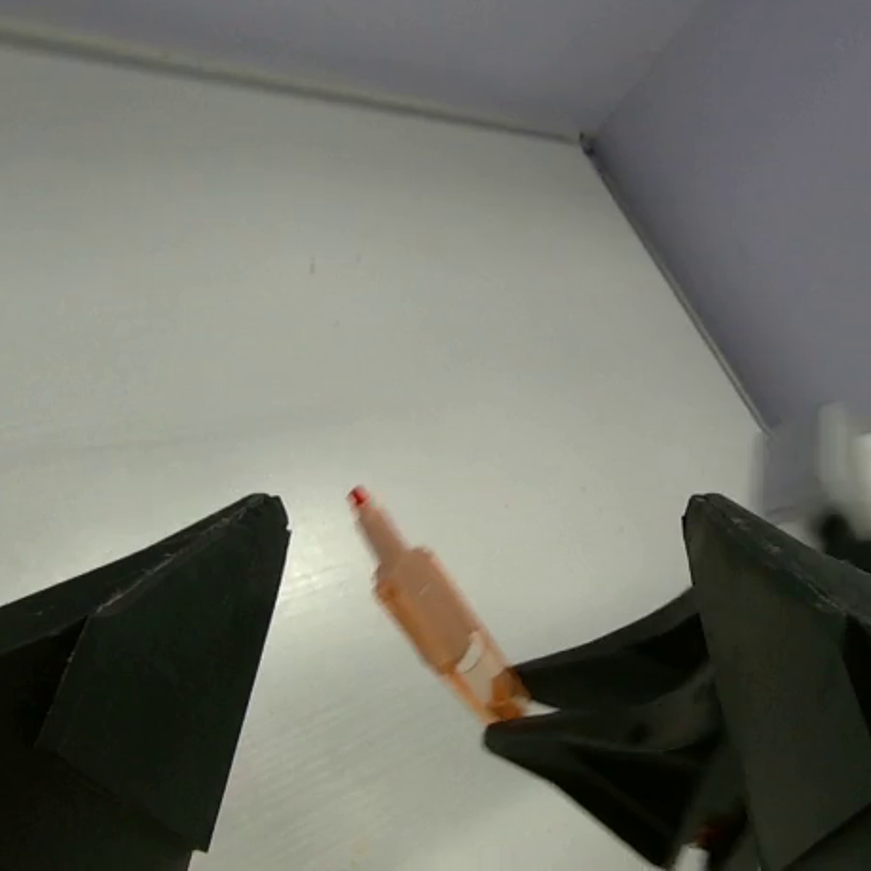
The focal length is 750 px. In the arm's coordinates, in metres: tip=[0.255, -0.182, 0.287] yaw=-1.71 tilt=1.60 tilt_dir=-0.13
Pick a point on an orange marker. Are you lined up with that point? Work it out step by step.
Orange marker: pixel (416, 591)
Spot straight below the gripper: (167, 808)
Error right in the image ~ 0.043 m
Error up in the image ~ 0.052 m
Image right, in the arm's axes = (cos(yaw), sin(yaw)) = (cos(-1.71), sin(-1.71)) = (-0.139, -0.990)
Image up, in the arm's axes = (-sin(yaw), cos(yaw)) = (0.990, -0.139)
Move = error right * image right + error up * image up = 0.043 * (-0.139, -0.990) + 0.052 * (0.990, -0.139) = (0.046, -0.050) m
Target = tip + move = (0.255, -0.182) + (0.046, -0.050) = (0.301, -0.232) m
Distance to move = sqrt(0.046**2 + (-0.050)**2) = 0.068 m
Lined up (within 0.02 m)? 0.068 >= 0.02, so no
